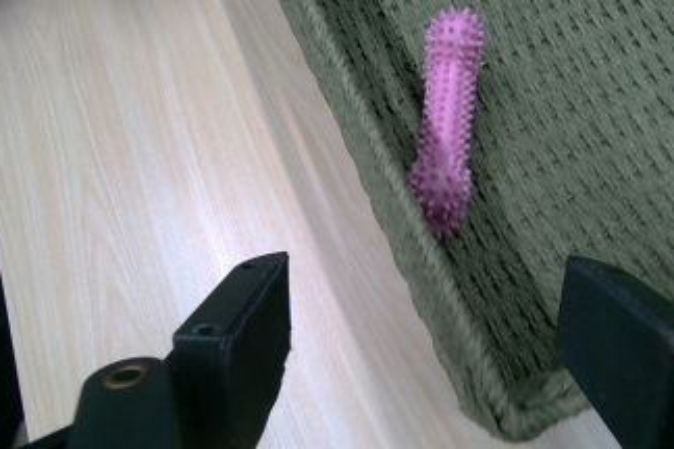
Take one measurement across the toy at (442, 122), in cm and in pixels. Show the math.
True size ≈ 2.4 cm
Endpoints: (423, 121), (470, 125)
Size in pixels = √((470 − 423)² + (125 − 121)²) = 47 px
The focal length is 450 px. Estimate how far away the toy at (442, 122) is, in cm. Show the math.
Distance = focal length × true size / size in pixels = 450 × 2.4 / 47 = 23.0 cm
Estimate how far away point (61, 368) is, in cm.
27.1
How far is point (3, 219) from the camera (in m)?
0.307
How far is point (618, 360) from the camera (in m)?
0.080
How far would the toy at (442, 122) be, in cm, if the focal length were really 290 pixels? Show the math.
Distance = focal length × true size / size in pixels = 290 × 2.4 / 47 = 14.8 cm
